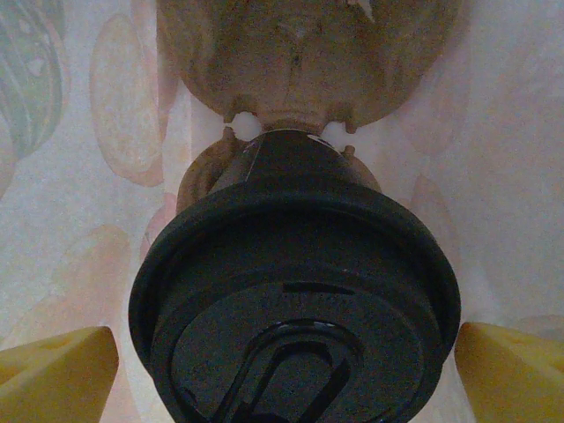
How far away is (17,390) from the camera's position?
0.062m

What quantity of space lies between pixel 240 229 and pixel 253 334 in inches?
0.89

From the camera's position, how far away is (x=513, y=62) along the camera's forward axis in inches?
6.68

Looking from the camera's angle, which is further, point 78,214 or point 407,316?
point 78,214

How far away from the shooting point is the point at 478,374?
0.084 m

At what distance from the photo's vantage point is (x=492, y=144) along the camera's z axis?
18.7 centimetres

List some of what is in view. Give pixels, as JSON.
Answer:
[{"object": "moulded pulp carrier", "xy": [300, 53]}]

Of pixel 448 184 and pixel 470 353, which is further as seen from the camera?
pixel 448 184

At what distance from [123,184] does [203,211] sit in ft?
0.491

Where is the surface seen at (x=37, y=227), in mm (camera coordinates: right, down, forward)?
(-155, 10, 215)

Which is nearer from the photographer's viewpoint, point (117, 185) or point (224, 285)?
point (224, 285)

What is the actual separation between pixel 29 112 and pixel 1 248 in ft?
0.309

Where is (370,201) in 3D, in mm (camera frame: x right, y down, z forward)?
(20, -2, 78)

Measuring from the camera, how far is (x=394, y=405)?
8.4 cm

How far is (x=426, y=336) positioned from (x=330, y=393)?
26 millimetres

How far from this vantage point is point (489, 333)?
8.2cm

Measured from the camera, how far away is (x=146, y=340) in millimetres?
88

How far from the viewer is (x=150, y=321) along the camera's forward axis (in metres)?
0.086
